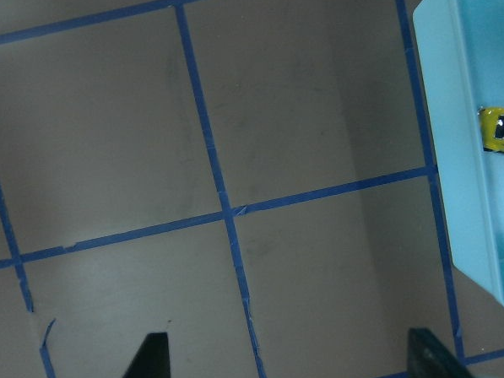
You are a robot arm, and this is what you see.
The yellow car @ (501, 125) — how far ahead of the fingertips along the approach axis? About 10.7in
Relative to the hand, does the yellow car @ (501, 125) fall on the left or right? Right
